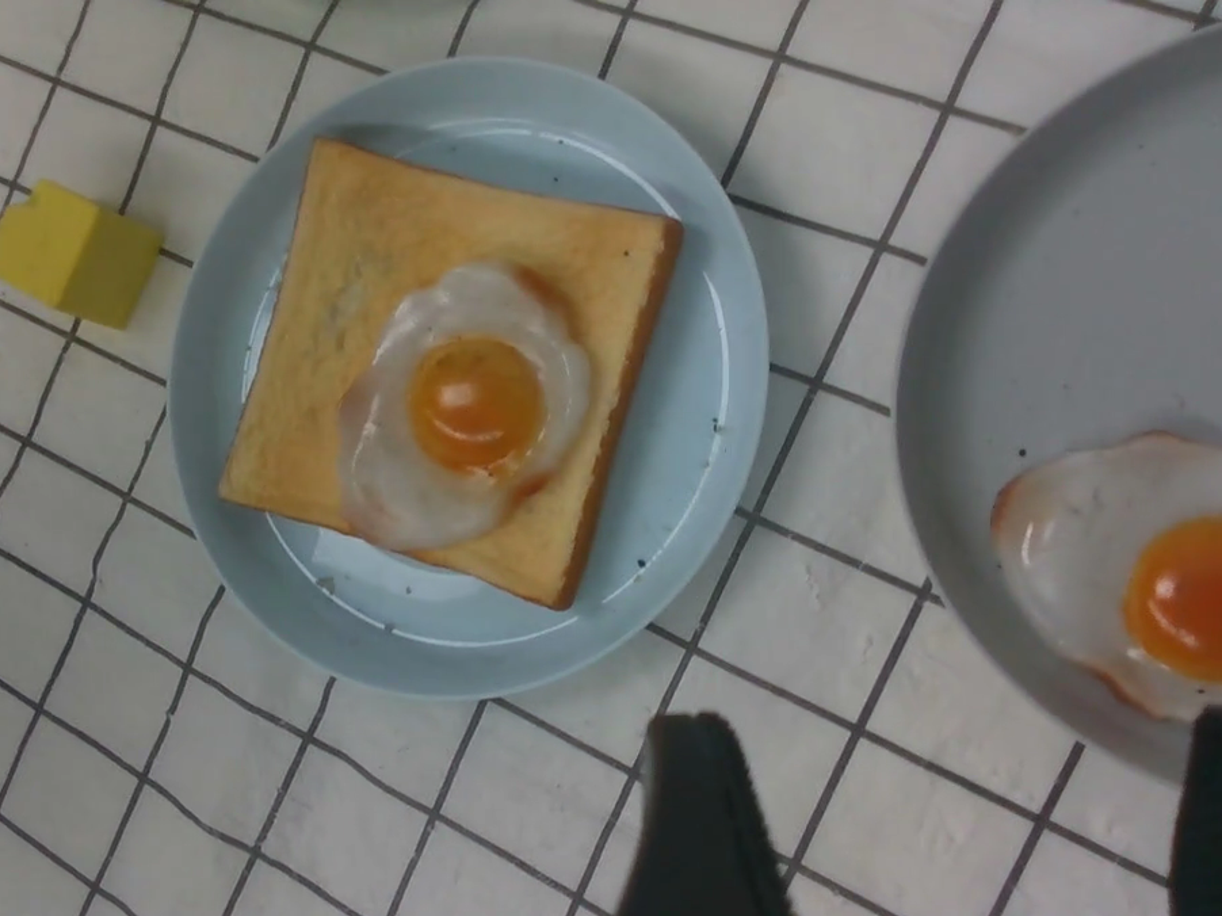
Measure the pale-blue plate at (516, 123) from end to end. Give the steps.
Actual size ≈ 18.6 cm
Edge pixels: (403, 691), (535, 63)
Apparent size = √((535 − 403)² + (691 − 63)²) = 642 px
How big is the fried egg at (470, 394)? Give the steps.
Actual size ≈ 8.5 cm
Edge pixels: (360, 536), (543, 302)
Apparent size = √((543 − 360)² + (536 − 302)²) = 297 px
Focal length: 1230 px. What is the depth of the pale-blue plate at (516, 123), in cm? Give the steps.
Distance = focal length × actual size / apparent size = 1230 × 18.6 / 642 = 35.6 cm
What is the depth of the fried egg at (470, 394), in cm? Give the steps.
Distance = focal length × actual size / apparent size = 1230 × 8.5 / 297 = 35.2 cm
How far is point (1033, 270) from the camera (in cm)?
31.7
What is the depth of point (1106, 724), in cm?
29.4
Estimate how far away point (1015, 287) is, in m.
0.32
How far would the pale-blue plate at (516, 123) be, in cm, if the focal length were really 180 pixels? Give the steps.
Distance = focal length × actual size / apparent size = 180 × 18.6 / 642 = 5.2 cm
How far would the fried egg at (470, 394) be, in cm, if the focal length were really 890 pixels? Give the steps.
Distance = focal length × actual size / apparent size = 890 × 8.5 / 297 = 25.5 cm
